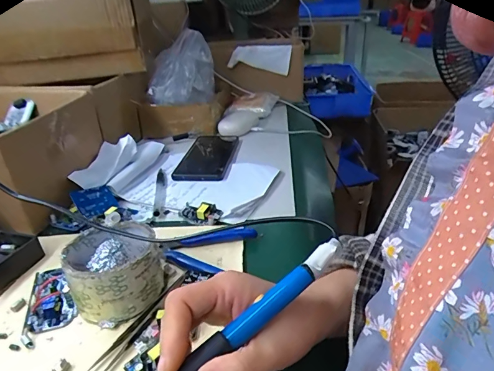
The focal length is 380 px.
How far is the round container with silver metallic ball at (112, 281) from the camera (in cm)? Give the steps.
Endpoints: (115, 225), (115, 325)
Real size ~ 9.2 cm
Apparent size = 325 - 225 = 100 px
Depth = focal length * real size / apparent size = 380 * 9.2 / 100 = 35.0 cm
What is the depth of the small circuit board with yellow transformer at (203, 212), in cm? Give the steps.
Endpoints: (179, 213), (223, 213)
Real size ~ 5.4 cm
Apparent size = 223 - 179 = 44 px
Depth = focal length * real size / apparent size = 380 * 5.4 / 44 = 46.6 cm
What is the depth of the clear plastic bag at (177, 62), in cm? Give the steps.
Endpoints: (185, 28), (185, 104)
Real size ~ 14.8 cm
Apparent size = 104 - 28 = 76 px
Depth = focal length * real size / apparent size = 380 * 14.8 / 76 = 74.0 cm
